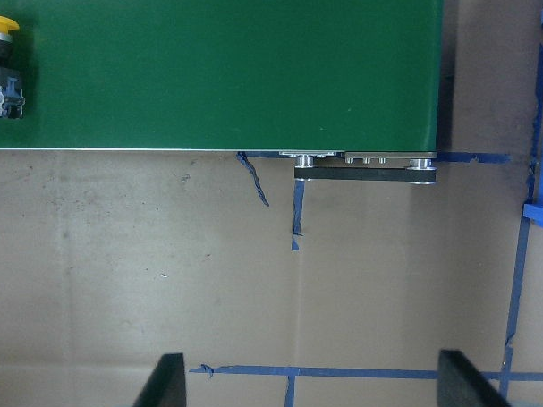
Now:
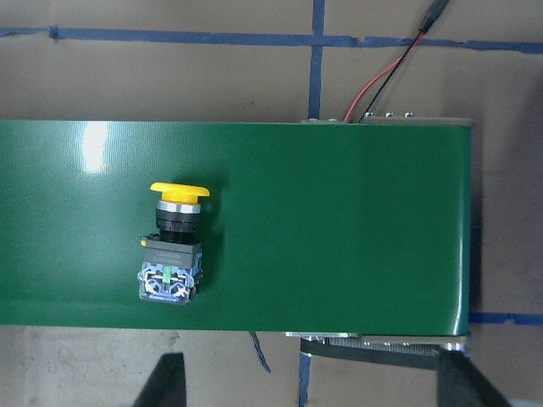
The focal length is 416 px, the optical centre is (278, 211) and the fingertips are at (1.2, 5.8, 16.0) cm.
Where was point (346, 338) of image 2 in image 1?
[333, 156]
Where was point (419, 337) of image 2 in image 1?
[394, 153]
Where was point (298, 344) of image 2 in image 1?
[292, 175]
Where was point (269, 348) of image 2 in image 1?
[267, 184]
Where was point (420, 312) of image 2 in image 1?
[396, 132]
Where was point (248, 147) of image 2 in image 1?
out of view
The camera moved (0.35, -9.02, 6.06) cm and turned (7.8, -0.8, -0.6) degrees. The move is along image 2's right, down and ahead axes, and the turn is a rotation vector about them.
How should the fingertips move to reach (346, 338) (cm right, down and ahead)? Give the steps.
In image 1: (333, 156)
Lens distortion: small
Corrected for the turn = (333, 156) rotated by (-7.8, 0.8, 0.6) degrees = (339, 214)
Parallax in y = 214 − 338 = -124 px
Pixels from centre = 214 − 211 = 3 px
Depth = (focal length × move down − pixels from centre × move ahead) / parallax = (416 × (-9.02) − 3 × 6.06) / (-124) = (-3752.32 − 18.18) / (-124) = -3770.5 / (-124) = 30.4 cm
Right of the camera = (x − centre x) × depth / focal length = (346 − 278) × 30.4 / 416 = 5.0 cm
Down from the camera = (y − centre y) × depth / focal length = (338 − 211) × 30.4 / 416 = 9.3 cm
Offset = (right, down, depth) − fingertips = (5.0, 9.3, 30.4) − (1.2, 5.8, 16.0) = (3.8, 3.5, 14.4) cm
Between the fingers? no
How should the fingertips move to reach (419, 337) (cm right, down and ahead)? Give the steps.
In image 1: (394, 153)
Lens distortion: small
Corrected for the turn = (394, 153) rotated by (-7.8, 0.8, 0.6) degrees = (399, 211)
Parallax in y = 211 − 337 = -126 px
Pixels from centre = 211 − 211 = 0 px
Depth = (focal length × move down − pixels from centre × move ahead) / parallax = (416 × (-9.02) − 0 × 6.06) / (-126) = (-3752.32 − 0) / (-126) = -3752.32 / (-126) = 29.8 cm
Right of the camera = (x − centre x) × depth / focal length = (419 − 278) × 29.8 / 416 = 10.1 cm
Down from the camera = (y − centre y) × depth / focal length = (337 − 211) × 29.8 / 416 = 9.0 cm
Offset = (right, down, depth) − fingertips = (10.1, 9.0, 29.8) − (1.2, 5.8, 16.0) = (8.9, 3.2, 13.8) cm
Between the fingers? no
